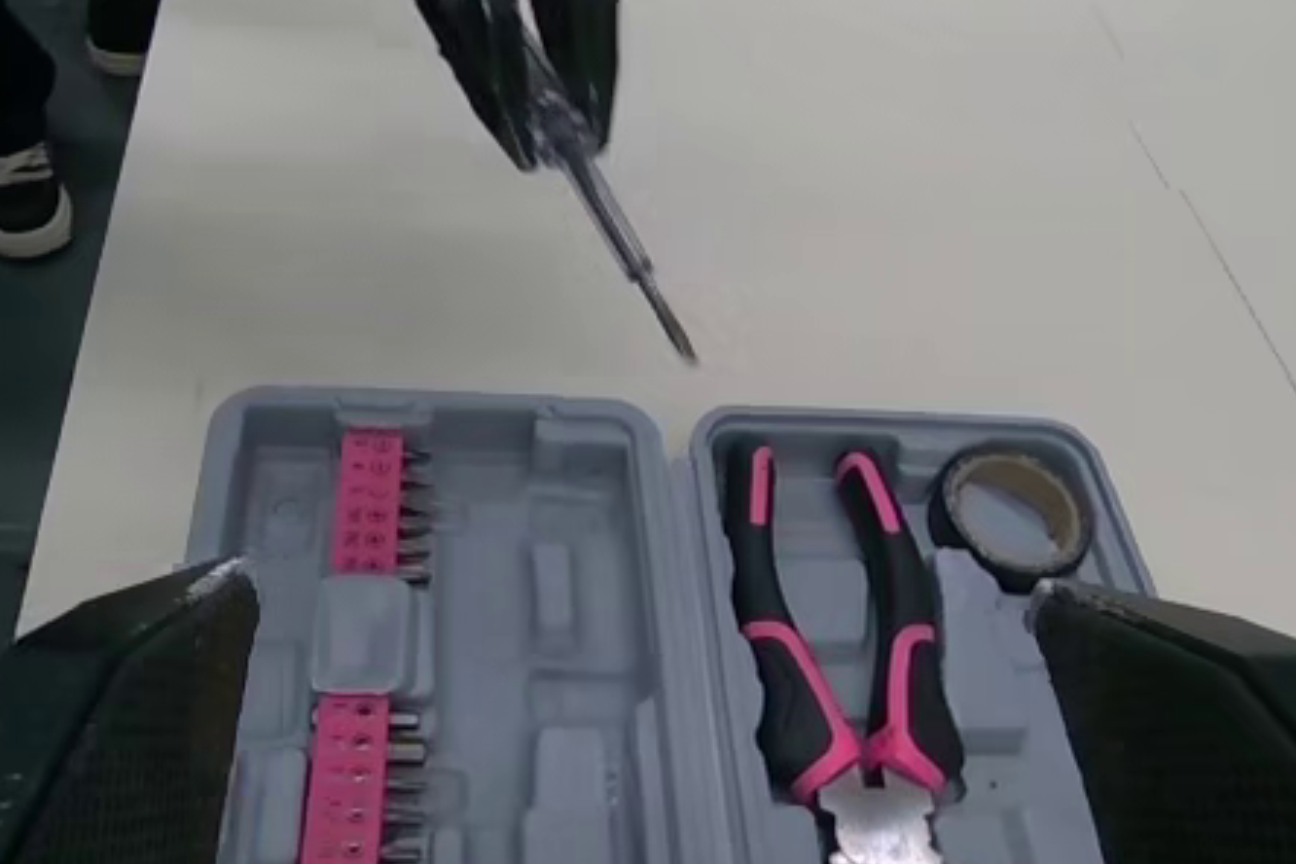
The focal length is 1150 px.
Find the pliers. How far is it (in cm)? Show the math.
Pixel: (871, 786)
Edges: (777, 787), (961, 754)
Size in the image = sqrt((961 - 777)^2 + (787 - 754)^2) = 187 px
Real size ≈ 4.4 cm
Depth = focal length * real size / size in the image = 1150 * 4.4 / 187 = 27.1 cm
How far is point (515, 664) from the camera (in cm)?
27.7
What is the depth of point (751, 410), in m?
0.317
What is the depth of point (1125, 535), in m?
0.306
